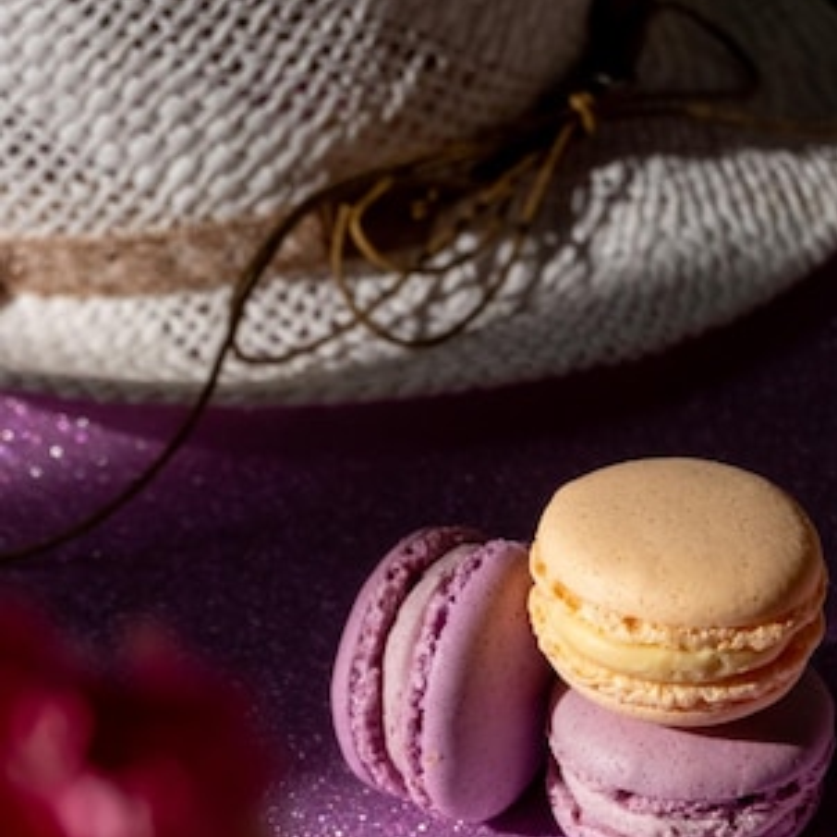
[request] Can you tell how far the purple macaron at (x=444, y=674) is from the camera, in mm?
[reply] About 512 millimeters.
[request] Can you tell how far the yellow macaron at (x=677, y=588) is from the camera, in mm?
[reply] About 495 millimeters.
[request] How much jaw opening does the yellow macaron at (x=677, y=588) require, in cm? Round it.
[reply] Just about 4 centimeters.
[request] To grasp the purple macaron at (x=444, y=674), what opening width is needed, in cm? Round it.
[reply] 4 centimeters, roughly.
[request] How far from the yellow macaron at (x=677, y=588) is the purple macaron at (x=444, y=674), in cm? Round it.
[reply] Around 4 centimeters.
